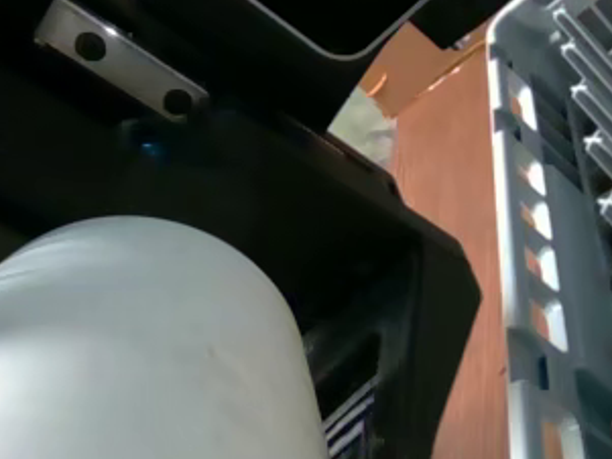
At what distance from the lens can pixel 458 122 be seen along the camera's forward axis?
27.36 inches

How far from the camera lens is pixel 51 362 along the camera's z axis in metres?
0.072

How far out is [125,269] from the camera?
9.5 cm

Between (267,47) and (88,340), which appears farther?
(267,47)

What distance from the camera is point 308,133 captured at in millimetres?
142

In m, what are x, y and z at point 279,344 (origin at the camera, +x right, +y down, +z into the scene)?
(-0.004, 0.017, 0.098)

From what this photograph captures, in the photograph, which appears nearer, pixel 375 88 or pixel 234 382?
pixel 234 382

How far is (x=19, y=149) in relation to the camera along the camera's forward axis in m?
0.133

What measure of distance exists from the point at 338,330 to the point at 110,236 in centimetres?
6.0

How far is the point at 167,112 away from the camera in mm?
135

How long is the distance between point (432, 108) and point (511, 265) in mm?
477

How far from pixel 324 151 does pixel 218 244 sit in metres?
0.039

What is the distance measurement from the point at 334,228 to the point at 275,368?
56mm

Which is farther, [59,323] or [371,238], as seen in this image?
[371,238]

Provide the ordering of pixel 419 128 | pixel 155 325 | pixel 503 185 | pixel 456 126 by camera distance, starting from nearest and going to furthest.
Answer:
pixel 155 325
pixel 503 185
pixel 456 126
pixel 419 128

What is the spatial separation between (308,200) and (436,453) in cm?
35.5

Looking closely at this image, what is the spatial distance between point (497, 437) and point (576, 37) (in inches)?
11.20

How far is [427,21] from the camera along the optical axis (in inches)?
4.74

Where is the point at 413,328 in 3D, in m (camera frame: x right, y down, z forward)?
(0.021, 0.019, 0.126)

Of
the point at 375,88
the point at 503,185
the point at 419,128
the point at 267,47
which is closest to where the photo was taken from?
the point at 267,47

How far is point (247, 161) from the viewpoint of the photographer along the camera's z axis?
0.133 meters

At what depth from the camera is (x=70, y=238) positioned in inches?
4.18

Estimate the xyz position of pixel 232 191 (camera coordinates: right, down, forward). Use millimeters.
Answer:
(-15, -8, 137)
